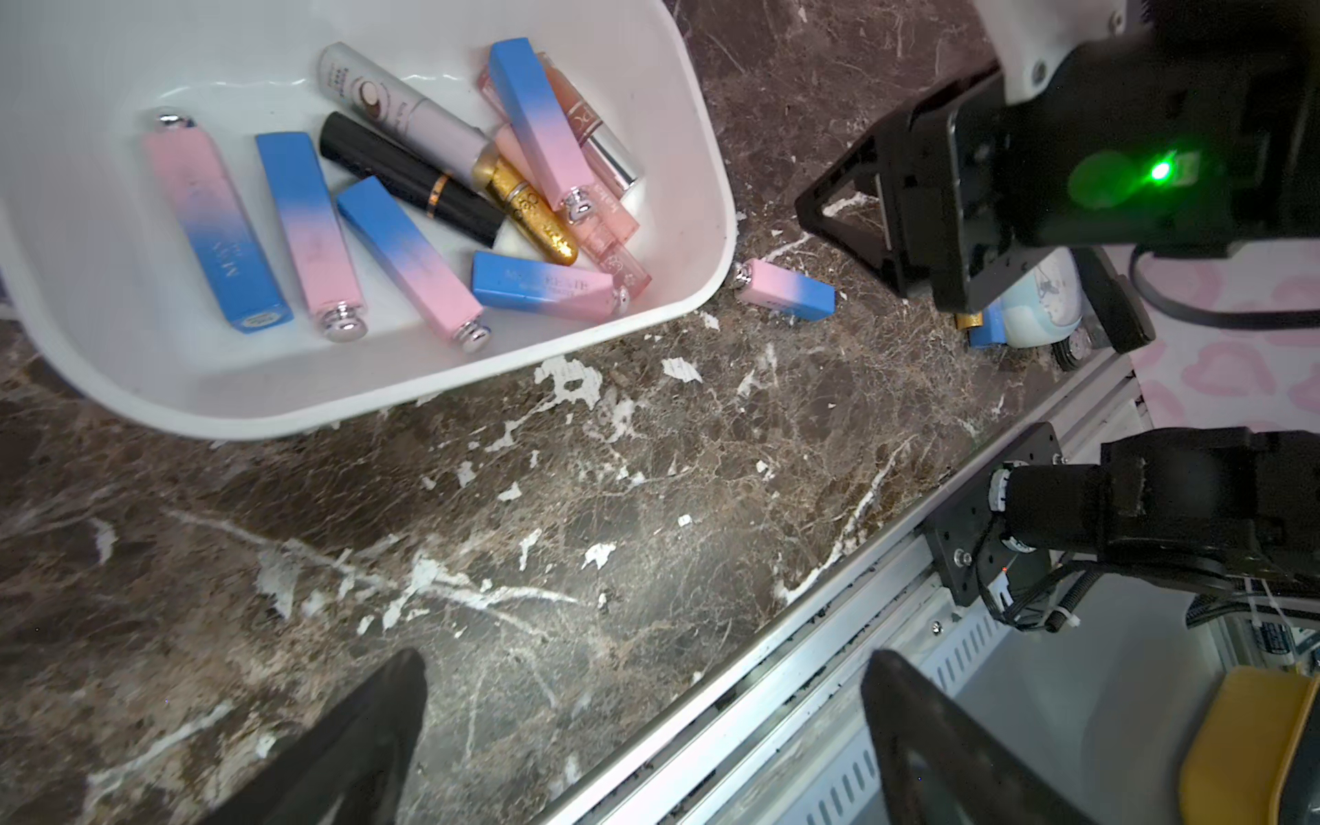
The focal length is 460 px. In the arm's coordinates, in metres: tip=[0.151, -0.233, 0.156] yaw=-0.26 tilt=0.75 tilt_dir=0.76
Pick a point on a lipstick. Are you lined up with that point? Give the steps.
Lipstick: pixel (392, 236)
Where the gripper would land, going straight down: (512, 566)
Error right in the picture ≈ -0.060 m
Error up in the picture ≈ 0.137 m
Picture right, in the arm's axes = (cos(yaw), sin(yaw)) = (cos(-0.26), sin(-0.26)) = (0.966, -0.257)
Picture up, in the arm's axes = (-sin(yaw), cos(yaw)) = (0.257, 0.966)
Move = error right * picture right + error up * picture up = -0.060 * (0.966, -0.257) + 0.137 * (0.257, 0.966) = (-0.023, 0.148) m
Goal = tip + move = (0.151, -0.233) + (-0.023, 0.148) = (0.128, -0.085) m
Length of the move = sqrt((-0.023)^2 + 0.148^2) = 0.150 m
Lined up (within 0.02 m)? 0.150 >= 0.02, so no
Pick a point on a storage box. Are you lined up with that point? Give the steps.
Storage box: pixel (126, 324)
Where the gripper would land, going straight down: (512, 566)
Error right in the picture ≈ -0.136 m
Error up in the picture ≈ 0.088 m
Picture right, in the arm's axes = (cos(yaw), sin(yaw)) = (cos(-0.26), sin(-0.26)) = (0.966, -0.257)
Picture up, in the arm's axes = (-sin(yaw), cos(yaw)) = (0.257, 0.966)
Move = error right * picture right + error up * picture up = -0.136 * (0.966, -0.257) + 0.088 * (0.257, 0.966) = (-0.109, 0.120) m
Goal = tip + move = (0.151, -0.233) + (-0.109, 0.120) = (0.042, -0.113) m
Length of the move = sqrt((-0.109)^2 + 0.120^2) = 0.162 m
Lined up (within 0.02 m)? 0.162 >= 0.02, so no
